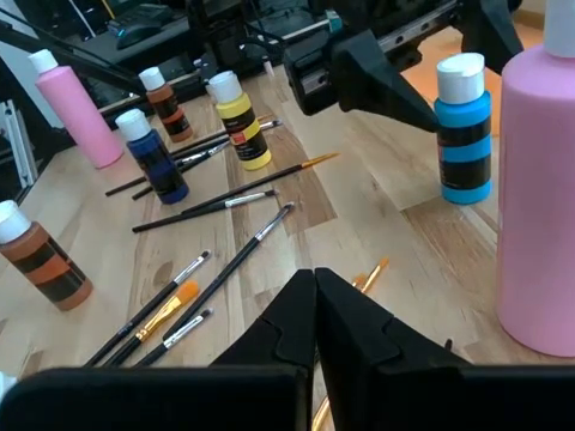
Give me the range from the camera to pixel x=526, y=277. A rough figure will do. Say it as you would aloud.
Seven inches
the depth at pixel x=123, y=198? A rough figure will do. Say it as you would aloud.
Eighteen inches
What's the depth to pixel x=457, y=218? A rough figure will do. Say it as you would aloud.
Eleven inches
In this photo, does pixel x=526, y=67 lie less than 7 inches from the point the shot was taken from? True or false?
True
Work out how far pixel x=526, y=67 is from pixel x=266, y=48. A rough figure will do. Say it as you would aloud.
Twenty-five inches
